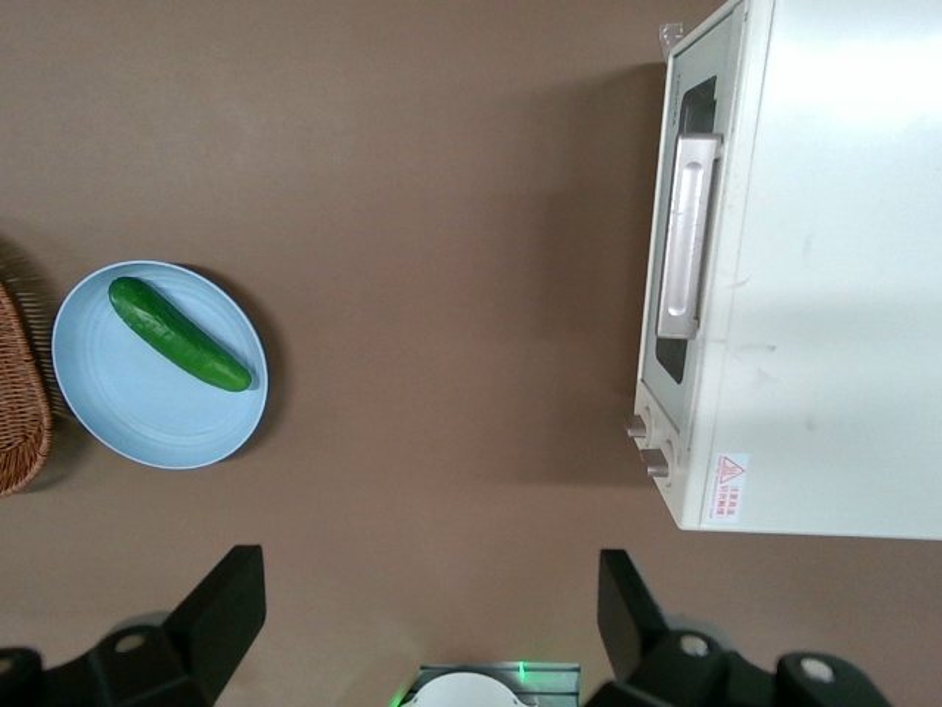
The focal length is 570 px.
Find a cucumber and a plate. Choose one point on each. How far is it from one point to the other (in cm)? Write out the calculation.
Cucumber: pixel (142, 308), depth: about 54.9 cm
Plate: pixel (155, 413), depth: about 61.4 cm
Offset in the image plane: about 11.2 cm
Depth offset = 61.4 - 54.9 = 6.5 cm
Distance = sqrt(offset in the image plane^2 + depth offset^2) = sqrt(11.2^2 + 6.5^2) = 12.9 cm
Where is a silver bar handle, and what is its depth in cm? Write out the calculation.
Position in the image: (698, 148)
Edge pixels: (673, 337), (699, 134)
Apparent span = sqrt((699 - 673)^2 + (337 - 134)^2) = 205 px
True span: about 13.1 cm
Distance = focal length * true span / apparent span = 570 * 13.1 / 205 = 36.4 cm
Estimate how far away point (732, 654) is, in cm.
9.6
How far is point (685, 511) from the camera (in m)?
0.41
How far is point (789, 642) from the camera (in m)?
0.68
